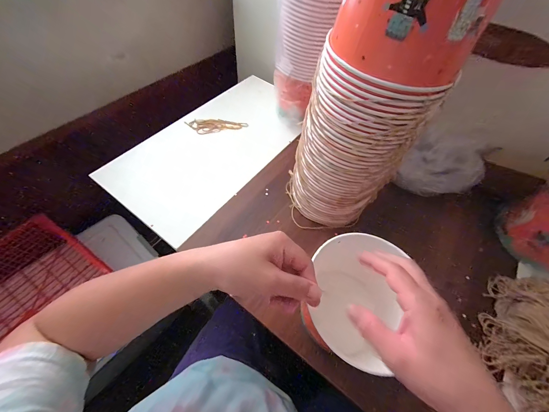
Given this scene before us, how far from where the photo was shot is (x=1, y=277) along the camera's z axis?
2.255 ft

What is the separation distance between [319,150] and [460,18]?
199 millimetres

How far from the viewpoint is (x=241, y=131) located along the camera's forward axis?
2.135 ft

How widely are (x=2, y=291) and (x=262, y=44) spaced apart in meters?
1.186

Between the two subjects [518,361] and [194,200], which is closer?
[518,361]

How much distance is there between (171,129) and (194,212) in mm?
247

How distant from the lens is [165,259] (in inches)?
9.37

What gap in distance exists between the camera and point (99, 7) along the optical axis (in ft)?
2.053

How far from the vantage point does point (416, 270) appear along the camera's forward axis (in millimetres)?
228

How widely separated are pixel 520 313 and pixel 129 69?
3.981 feet

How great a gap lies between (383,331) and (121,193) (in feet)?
2.057

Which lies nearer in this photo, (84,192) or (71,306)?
(71,306)

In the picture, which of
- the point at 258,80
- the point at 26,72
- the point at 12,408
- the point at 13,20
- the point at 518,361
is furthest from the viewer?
the point at 258,80

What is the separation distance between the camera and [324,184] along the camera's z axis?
404 mm

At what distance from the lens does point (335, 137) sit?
324 mm

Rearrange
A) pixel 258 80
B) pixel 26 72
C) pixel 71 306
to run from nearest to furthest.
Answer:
pixel 71 306 < pixel 26 72 < pixel 258 80

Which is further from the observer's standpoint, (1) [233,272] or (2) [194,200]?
(2) [194,200]

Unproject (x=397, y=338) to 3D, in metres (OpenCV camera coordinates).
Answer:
(0.101, 0.110, 0.190)

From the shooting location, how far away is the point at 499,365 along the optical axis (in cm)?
36.4

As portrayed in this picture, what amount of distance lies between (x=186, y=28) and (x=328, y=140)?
0.906 meters

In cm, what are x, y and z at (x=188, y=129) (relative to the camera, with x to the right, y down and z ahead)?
(-22.9, -20.4, 61.9)

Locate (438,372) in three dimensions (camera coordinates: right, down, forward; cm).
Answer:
(12.2, 12.4, 17.1)

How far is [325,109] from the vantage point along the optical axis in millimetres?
316
